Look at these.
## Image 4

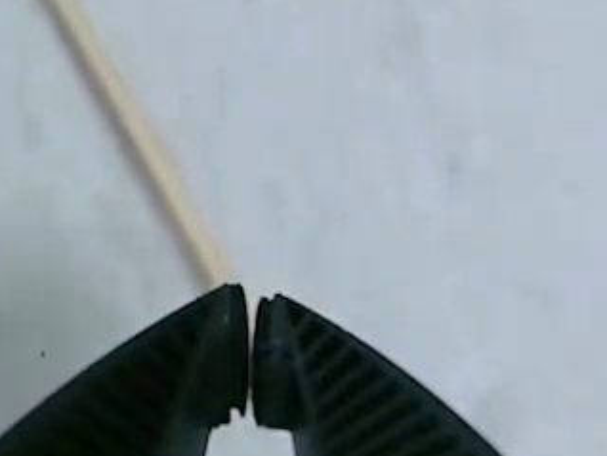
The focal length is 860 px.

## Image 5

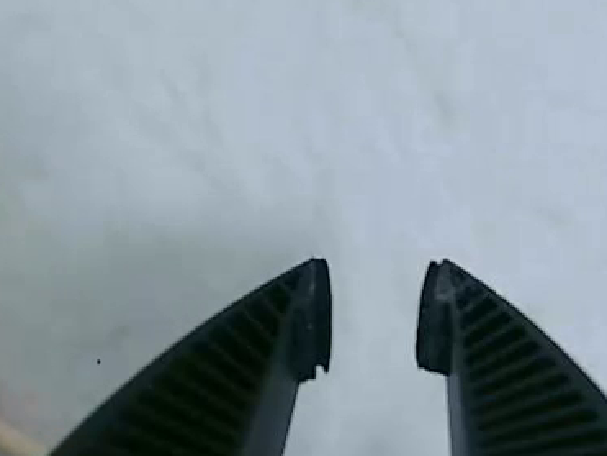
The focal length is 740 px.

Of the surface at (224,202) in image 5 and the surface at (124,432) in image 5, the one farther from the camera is the surface at (224,202) in image 5.
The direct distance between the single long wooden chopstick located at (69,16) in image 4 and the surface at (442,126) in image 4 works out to 93 mm.
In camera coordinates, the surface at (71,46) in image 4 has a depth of 204 mm.
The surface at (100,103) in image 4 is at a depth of 202 mm.
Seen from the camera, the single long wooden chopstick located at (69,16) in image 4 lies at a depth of 205 mm.
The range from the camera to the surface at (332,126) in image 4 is 203 mm.
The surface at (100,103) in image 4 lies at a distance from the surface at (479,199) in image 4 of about 92 mm.
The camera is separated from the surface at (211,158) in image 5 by 178 mm.
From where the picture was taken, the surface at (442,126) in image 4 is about 204 mm away.
